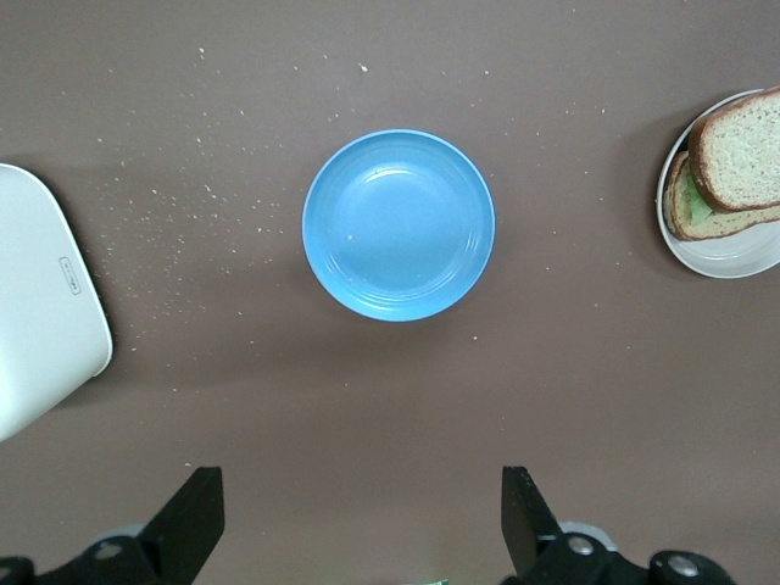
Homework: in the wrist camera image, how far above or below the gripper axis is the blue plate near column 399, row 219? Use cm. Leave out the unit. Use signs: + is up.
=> +11.5
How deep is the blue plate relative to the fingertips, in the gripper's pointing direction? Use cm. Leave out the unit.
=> 35.0
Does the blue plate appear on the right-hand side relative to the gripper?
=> Yes.
